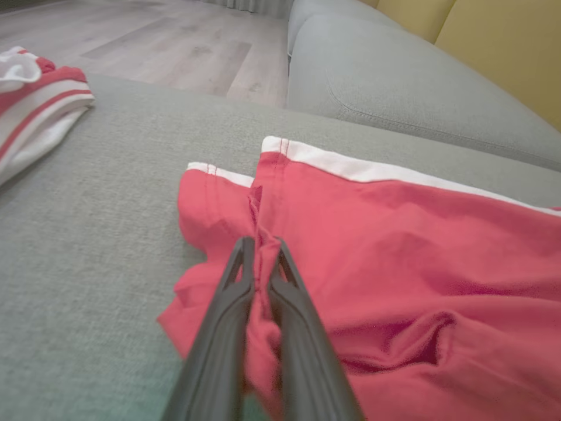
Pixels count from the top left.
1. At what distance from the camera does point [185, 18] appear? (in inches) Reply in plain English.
Point [185, 18] appears at a camera distance of 88.5 inches.
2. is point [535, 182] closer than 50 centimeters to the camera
Yep.
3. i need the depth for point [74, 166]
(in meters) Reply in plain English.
The camera is separated from point [74, 166] by 0.169 meters.
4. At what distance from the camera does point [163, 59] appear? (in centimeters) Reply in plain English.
In camera coordinates, point [163, 59] has a depth of 144.5 centimeters.
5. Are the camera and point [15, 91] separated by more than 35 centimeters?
Nope.
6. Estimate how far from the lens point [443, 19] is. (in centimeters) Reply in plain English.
In camera coordinates, point [443, 19] has a depth of 132.8 centimeters.
